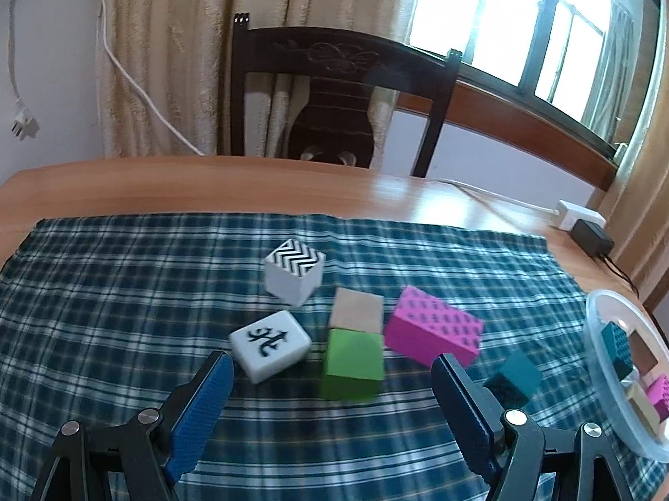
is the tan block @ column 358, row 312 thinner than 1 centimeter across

no

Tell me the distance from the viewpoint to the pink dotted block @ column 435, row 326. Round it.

17 centimeters

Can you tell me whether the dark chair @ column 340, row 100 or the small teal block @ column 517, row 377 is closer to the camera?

the small teal block

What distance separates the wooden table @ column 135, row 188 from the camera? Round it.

29 centimeters

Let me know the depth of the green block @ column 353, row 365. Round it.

15 centimeters

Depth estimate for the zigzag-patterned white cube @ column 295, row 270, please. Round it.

19 centimeters

